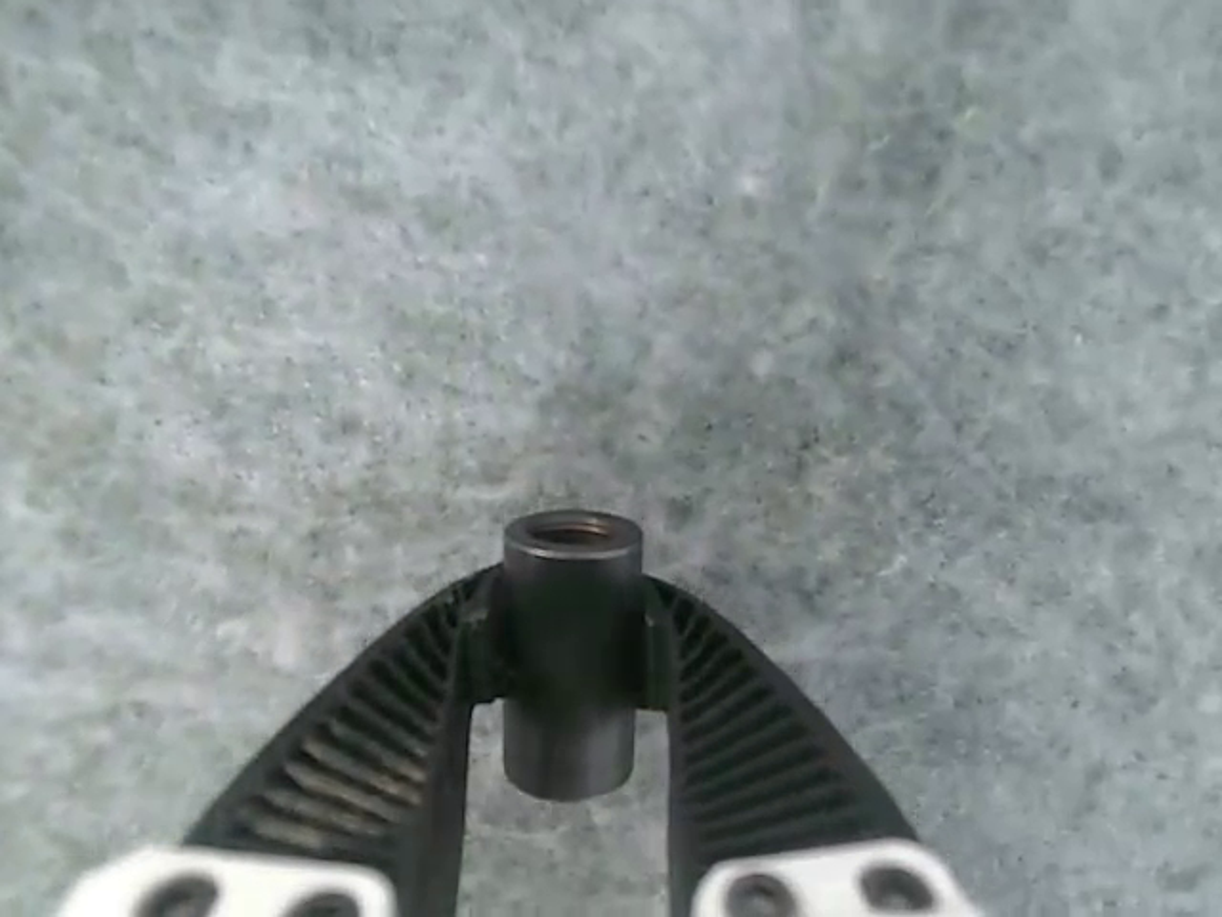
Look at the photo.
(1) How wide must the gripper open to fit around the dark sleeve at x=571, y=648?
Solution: Roughly 2.0 centimetres
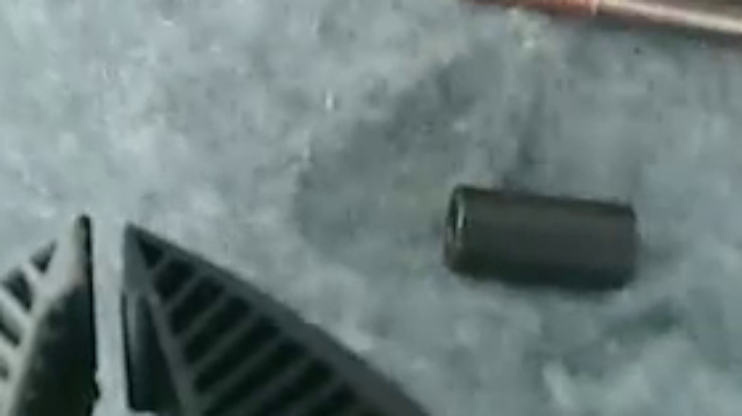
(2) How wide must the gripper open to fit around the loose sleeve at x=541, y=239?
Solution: Roughly 1.7 centimetres
